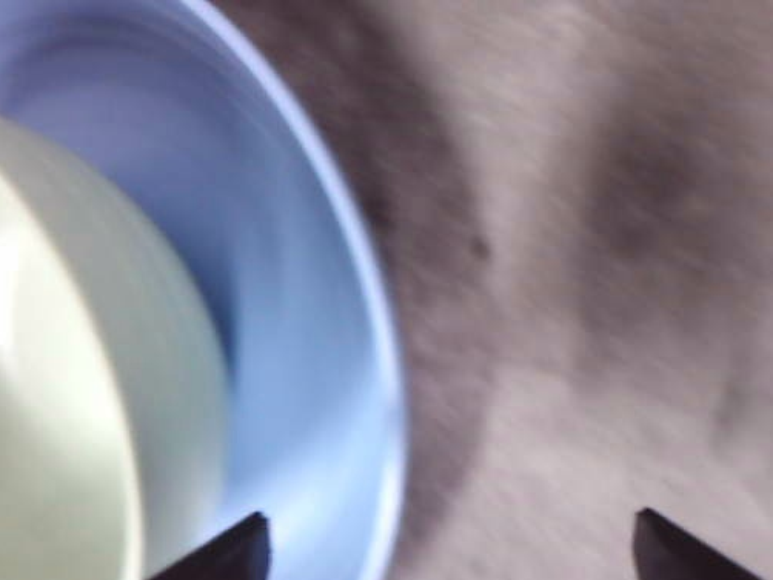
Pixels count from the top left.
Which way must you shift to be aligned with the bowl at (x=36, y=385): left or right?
Left
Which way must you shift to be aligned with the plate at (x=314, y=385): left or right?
Left
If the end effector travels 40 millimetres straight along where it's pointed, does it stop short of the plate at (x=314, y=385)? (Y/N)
Y
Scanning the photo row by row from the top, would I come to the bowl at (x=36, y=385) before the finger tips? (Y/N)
Y
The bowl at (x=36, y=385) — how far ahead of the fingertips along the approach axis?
About 8.8 centimetres
